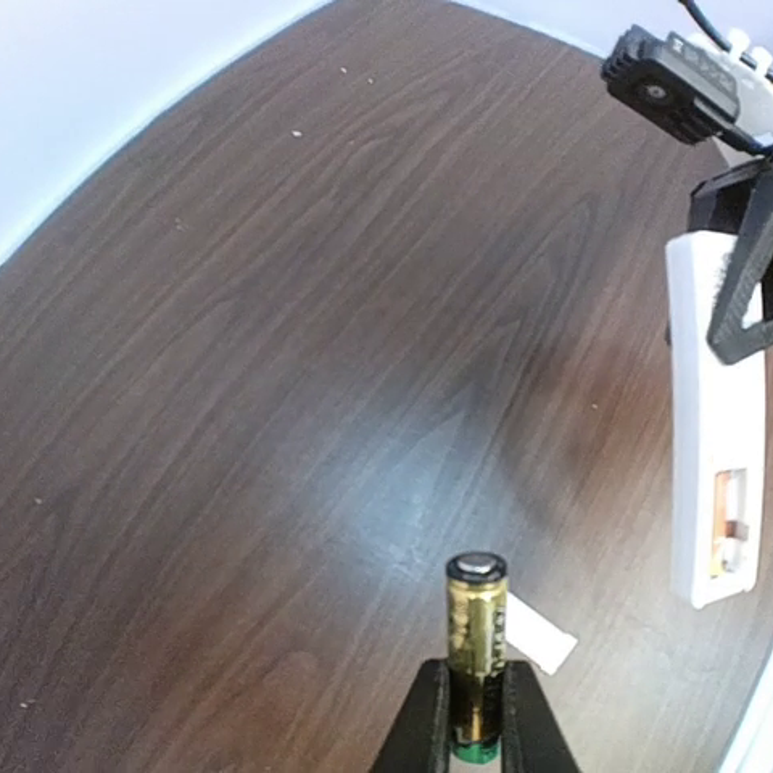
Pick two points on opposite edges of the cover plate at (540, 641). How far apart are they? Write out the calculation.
Actual span ≈ 2.5 cm
Edges: (519, 651), (544, 616)
Span in pixels = √((544 - 519)² + (651 - 616)²) = 43 px
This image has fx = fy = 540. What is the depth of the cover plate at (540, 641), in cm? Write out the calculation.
Distance from the camera = focal length · actual span / span in pixels = 540 · 2.5 / 43 = 31.4 cm
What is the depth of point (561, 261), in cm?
41.1
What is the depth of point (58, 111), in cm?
35.9
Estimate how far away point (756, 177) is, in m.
0.193
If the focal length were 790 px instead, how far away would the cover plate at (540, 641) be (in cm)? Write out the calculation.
Distance from the camera = focal length · actual span / span in pixels = 790 · 2.5 / 43 = 45.9 cm
